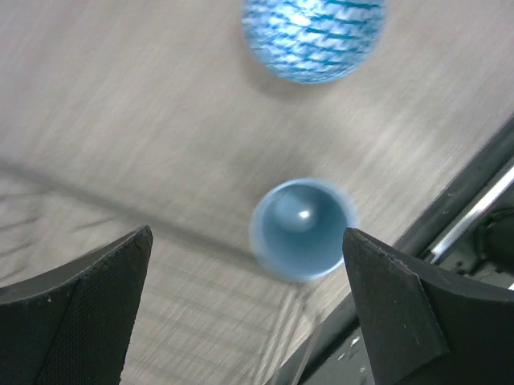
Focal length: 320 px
The blue-and-white bowl at (307, 40) sits 7.5 inches from the gripper's fingertips.
In the pointing direction, the distance still to close between the jaws and the light blue cup at (300, 220) is 4.3 inches.
